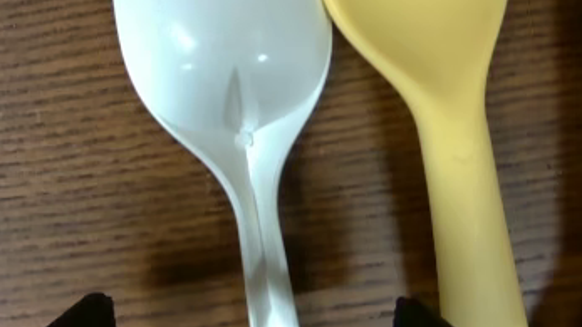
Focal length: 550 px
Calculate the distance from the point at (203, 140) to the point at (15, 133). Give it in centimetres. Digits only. 3.5
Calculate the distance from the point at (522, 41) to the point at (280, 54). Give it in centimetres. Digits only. 4.8
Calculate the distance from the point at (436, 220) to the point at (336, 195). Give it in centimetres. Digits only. 1.9
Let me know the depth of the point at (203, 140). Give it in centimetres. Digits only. 9.6
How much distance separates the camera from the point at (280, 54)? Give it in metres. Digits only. 0.093
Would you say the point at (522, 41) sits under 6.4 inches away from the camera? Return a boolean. True
